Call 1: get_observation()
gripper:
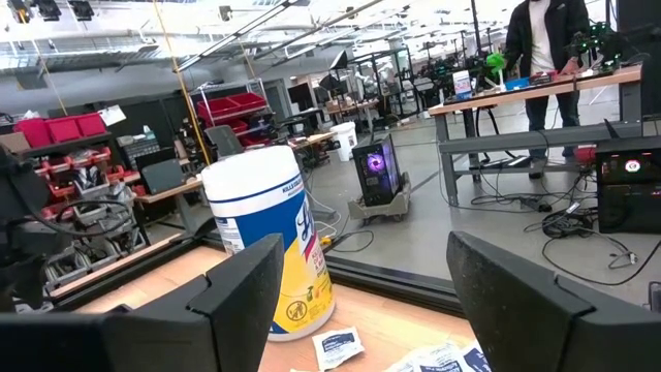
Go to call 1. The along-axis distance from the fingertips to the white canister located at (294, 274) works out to 21.9 cm.
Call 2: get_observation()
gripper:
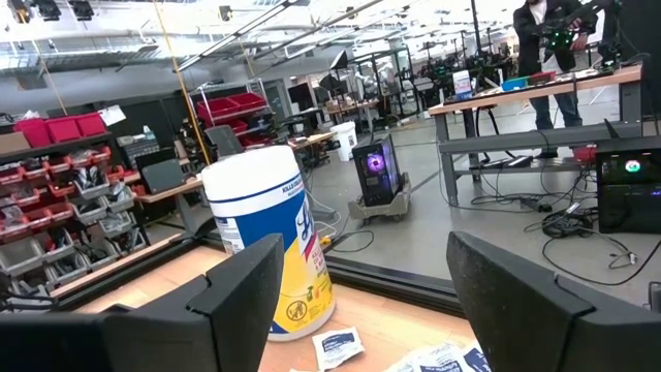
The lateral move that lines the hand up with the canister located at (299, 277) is 4.7 cm to the left.
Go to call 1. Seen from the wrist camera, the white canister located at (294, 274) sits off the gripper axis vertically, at 16.6 cm down.
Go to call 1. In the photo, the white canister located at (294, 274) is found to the left of the gripper.
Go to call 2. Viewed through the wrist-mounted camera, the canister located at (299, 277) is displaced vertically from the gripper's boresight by 17.3 cm down.
